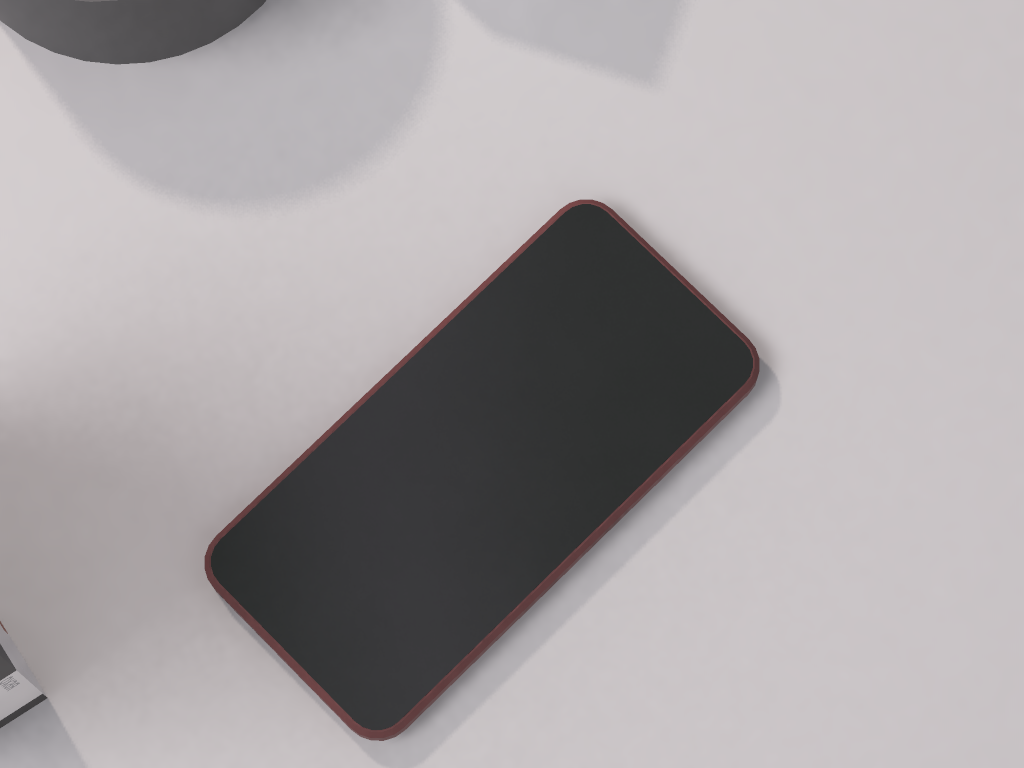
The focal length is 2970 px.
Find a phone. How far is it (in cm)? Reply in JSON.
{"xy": [481, 468], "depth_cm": 82.2}
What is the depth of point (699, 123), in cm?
85.5
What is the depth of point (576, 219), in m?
0.840
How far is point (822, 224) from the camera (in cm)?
84.7
